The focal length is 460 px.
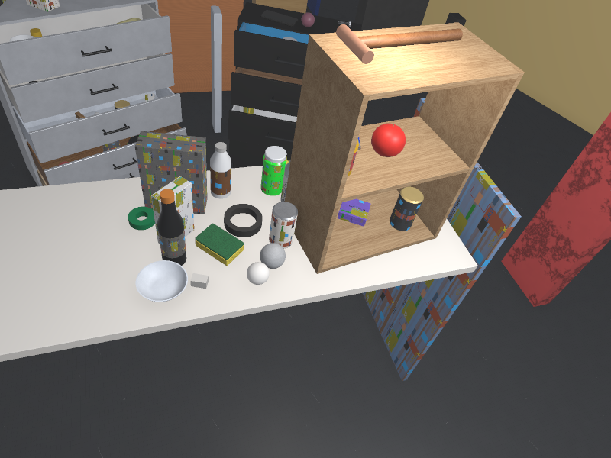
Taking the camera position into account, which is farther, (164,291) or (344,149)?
(164,291)

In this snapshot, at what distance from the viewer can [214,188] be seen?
132.3 cm

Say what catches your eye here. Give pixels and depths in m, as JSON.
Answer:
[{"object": "ball", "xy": [257, 273], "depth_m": 1.124}, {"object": "can", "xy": [406, 208], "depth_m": 1.272}, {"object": "block", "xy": [199, 281], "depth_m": 1.118}]

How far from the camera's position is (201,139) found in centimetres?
116.7

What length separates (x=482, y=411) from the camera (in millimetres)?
1822

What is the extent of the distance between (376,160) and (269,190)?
368 mm

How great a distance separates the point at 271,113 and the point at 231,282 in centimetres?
133.5

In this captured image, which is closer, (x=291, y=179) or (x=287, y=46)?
(x=291, y=179)

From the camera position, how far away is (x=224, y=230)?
1228mm

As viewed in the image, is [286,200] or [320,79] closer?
[320,79]

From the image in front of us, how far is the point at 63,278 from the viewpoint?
109.9 centimetres

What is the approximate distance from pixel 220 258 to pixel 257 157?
1190mm

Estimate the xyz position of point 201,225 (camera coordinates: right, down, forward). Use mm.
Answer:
(-287, -9, 1268)

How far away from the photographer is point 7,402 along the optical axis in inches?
63.06

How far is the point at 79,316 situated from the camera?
3.409 ft

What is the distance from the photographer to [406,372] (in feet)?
5.938

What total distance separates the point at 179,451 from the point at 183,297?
0.768m

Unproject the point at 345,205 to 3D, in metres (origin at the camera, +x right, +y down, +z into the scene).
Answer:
(0.117, -0.068, 1.340)
